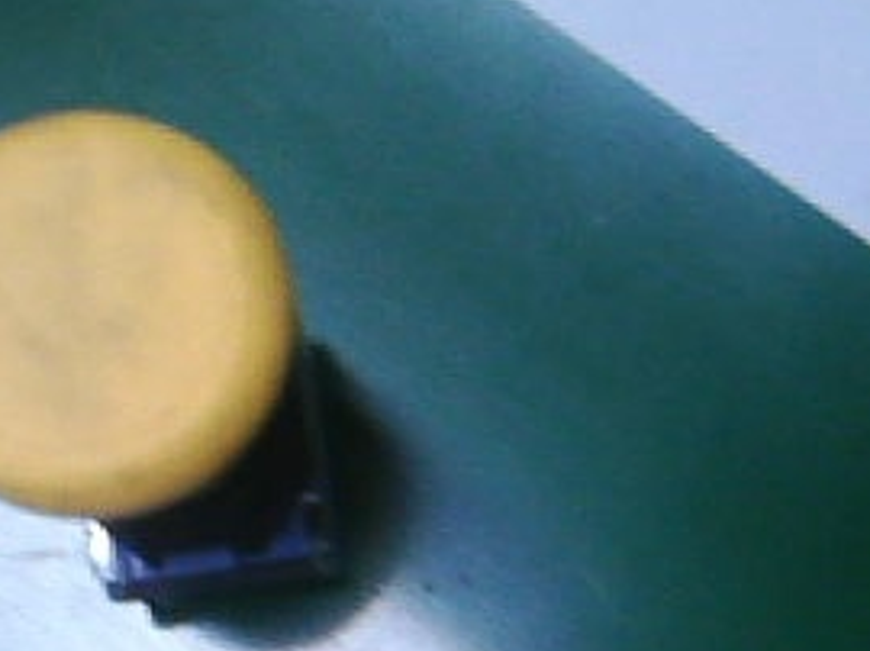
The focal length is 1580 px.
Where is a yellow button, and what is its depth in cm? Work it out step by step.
Location: (95, 314)
Edge pixels: (35, 508), (151, 122)
Size in pixels = sqrt((151 - 35)**2 + (508 - 122)**2) = 403 px
True size ~ 3.5 cm
Depth = focal length * true size / size in pixels = 1580 * 3.5 / 403 = 13.7 cm
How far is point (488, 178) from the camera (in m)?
0.218
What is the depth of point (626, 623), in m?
0.208
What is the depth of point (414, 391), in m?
0.214
